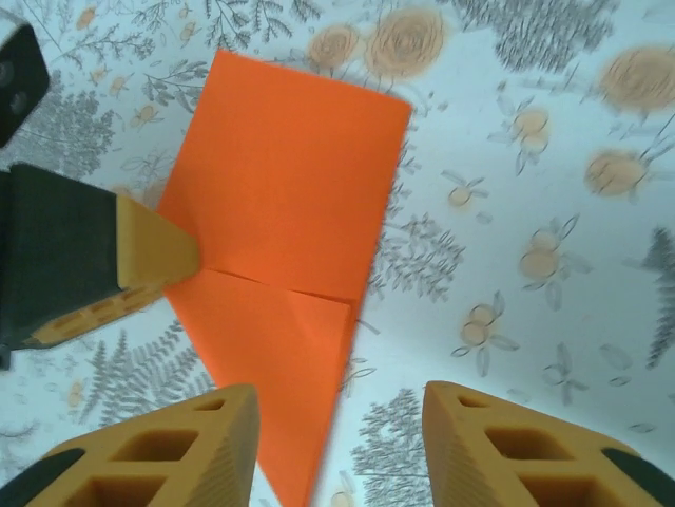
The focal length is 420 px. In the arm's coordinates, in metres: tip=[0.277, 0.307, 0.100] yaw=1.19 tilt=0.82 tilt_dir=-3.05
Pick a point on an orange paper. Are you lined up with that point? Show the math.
Orange paper: at (280, 184)
Where the gripper would land if lowered vertically: (433, 384)
Error right in the image ~ -0.061 m
Error up in the image ~ 0.091 m
Image right, in the arm's axes = (cos(yaw), sin(yaw)) = (cos(1.19), sin(1.19)) = (0.372, 0.928)
Image up, in the arm's axes = (-sin(yaw), cos(yaw)) = (-0.928, 0.372)
Move = error right * image right + error up * image up = -0.061 * (0.372, 0.928) + 0.091 * (-0.928, 0.372) = (-0.107, -0.023) m
New position = tip + move = (0.277, 0.307) + (-0.107, -0.023) = (0.170, 0.284) m
Length of the move = sqrt((-0.107)**2 + (-0.023)**2) = 0.109 m
Lined up (within 0.02 m)? 0.109 >= 0.02, so no
